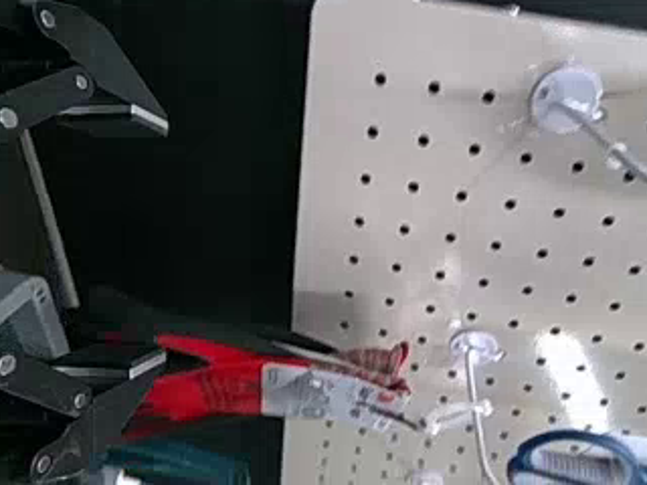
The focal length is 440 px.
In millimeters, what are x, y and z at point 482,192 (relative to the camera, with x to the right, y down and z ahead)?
(94, -29, 252)

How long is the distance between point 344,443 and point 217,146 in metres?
0.278

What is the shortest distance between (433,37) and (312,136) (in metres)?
0.084

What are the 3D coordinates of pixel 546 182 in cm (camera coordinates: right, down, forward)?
(12.8, -3.4, 24.1)

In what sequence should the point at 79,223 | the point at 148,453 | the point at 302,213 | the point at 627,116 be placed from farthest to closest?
the point at 79,223 > the point at 148,453 > the point at 302,213 > the point at 627,116

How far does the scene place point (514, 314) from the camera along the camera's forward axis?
289 mm

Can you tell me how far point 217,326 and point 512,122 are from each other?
0.194m

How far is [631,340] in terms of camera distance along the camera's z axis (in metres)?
0.283

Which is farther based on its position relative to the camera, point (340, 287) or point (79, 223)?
point (79, 223)

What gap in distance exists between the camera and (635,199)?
23.5 cm

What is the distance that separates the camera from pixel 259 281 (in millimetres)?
354

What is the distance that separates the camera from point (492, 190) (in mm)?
250

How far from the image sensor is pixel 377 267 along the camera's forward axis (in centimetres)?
29.2

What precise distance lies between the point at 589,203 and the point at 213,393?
0.254 metres

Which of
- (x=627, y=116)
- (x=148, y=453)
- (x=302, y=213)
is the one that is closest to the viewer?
(x=627, y=116)

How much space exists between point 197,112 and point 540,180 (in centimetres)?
22.0

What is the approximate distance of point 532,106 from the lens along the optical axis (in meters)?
0.219

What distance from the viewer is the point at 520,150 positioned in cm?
23.5

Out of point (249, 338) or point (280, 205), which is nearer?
point (249, 338)

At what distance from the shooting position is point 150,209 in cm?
34.1

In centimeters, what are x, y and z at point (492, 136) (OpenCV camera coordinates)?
(9.3, -5.9, 23.4)

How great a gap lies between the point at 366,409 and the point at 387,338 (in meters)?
0.064

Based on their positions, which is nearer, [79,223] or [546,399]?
[546,399]
